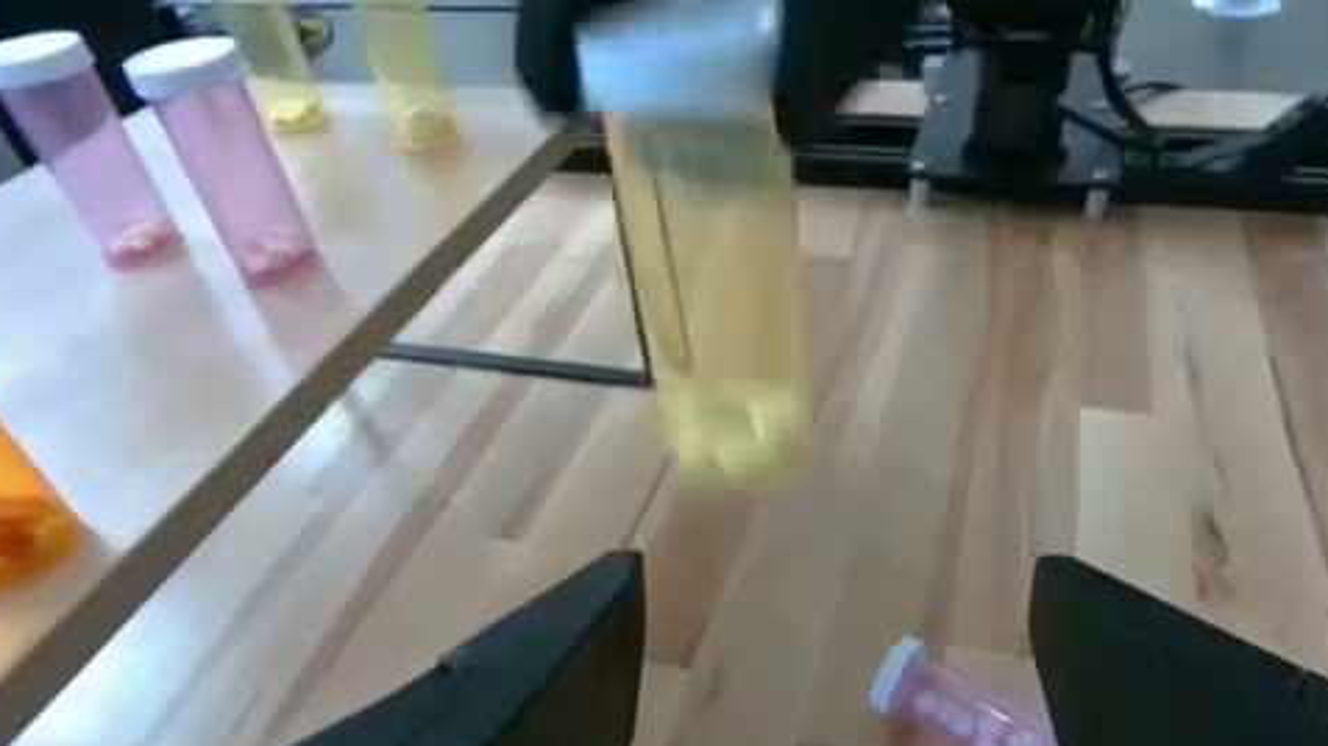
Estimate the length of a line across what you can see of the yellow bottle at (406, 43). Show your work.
True span ≈ 2.5 cm
Edge pixels: (369, 58), (436, 32)
Span in the image = √((436 − 369)² + (58 − 32)²) = 72 px
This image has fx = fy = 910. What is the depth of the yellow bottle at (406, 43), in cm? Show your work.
Distance = focal length × true span / span in the image = 910 × 2.5 / 72 = 31.6 cm
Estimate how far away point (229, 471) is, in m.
0.206
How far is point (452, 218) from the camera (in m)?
0.283
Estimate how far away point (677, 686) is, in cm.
32.1
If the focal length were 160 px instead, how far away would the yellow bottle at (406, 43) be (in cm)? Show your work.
Distance = focal length × true span / span in the image = 160 × 2.5 / 72 = 5.6 cm
